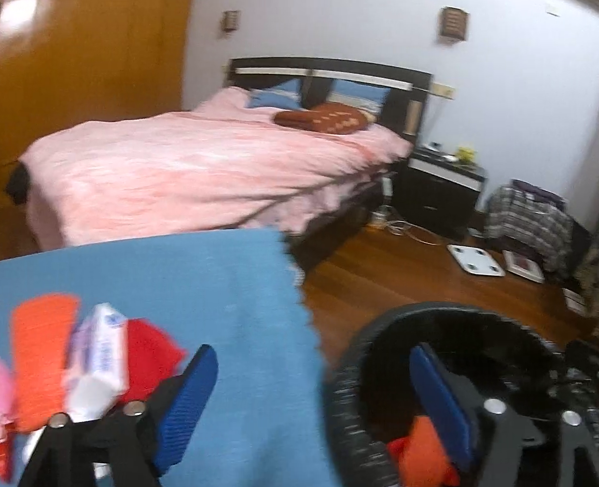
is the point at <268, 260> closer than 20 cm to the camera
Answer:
No.
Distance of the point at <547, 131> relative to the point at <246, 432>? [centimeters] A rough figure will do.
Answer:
225
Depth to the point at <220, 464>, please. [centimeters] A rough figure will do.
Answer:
18
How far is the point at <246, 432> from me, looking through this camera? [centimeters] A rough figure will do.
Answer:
21
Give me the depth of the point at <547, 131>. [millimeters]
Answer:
1353
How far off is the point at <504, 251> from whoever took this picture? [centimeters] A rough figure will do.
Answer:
158
